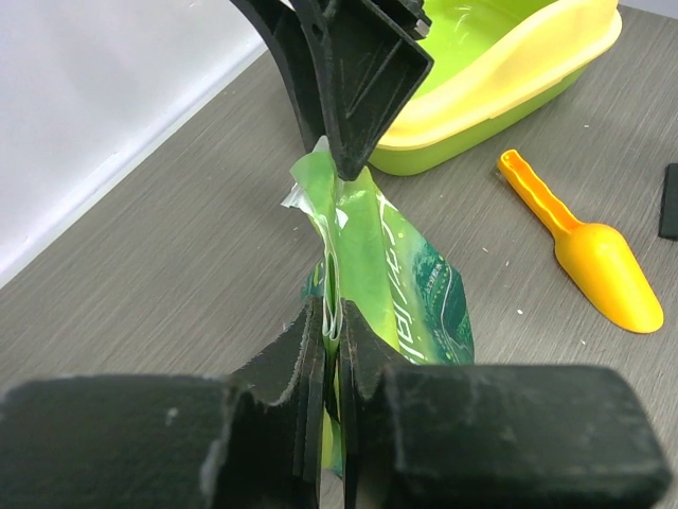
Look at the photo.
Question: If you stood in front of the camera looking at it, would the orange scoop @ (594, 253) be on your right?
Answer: no

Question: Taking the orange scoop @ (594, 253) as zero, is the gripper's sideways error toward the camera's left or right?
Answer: left

